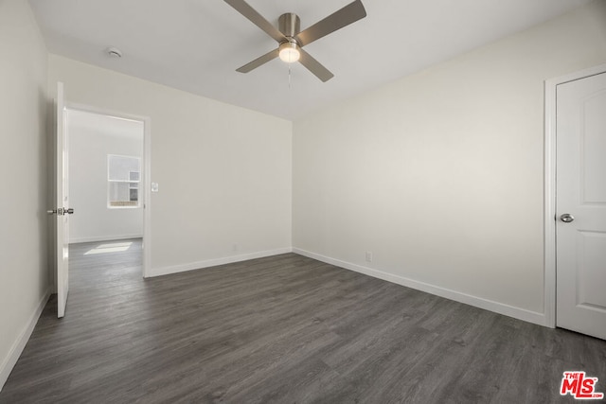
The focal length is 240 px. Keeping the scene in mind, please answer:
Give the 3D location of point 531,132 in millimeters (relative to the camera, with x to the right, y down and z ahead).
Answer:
(2098, -634, 2168)

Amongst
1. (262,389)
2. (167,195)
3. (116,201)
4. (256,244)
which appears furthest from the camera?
(116,201)

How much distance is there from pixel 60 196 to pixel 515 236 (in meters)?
4.33

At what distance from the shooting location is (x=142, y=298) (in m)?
2.61

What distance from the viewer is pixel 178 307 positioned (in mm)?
2393

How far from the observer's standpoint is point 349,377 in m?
1.51

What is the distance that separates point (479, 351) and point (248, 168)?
3.83 metres

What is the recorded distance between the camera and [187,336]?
75.4 inches

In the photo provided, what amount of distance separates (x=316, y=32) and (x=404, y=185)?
2062 millimetres

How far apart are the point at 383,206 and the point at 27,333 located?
3.71 meters

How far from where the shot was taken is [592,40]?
191 cm

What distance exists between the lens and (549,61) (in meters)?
2.08

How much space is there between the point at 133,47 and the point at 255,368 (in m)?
3.23

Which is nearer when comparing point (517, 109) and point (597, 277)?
point (597, 277)

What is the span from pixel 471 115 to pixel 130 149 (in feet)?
25.0

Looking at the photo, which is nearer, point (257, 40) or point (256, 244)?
point (257, 40)

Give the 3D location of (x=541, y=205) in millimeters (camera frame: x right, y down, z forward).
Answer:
(2147, 34, 2131)

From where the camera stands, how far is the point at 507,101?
229 centimetres

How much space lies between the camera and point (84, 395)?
133cm

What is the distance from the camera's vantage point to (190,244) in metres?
3.67

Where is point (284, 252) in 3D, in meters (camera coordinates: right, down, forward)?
(-0.38, 1.02, 4.81)

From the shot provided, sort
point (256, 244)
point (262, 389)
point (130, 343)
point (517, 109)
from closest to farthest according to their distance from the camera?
point (262, 389)
point (130, 343)
point (517, 109)
point (256, 244)

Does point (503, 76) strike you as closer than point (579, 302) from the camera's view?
No
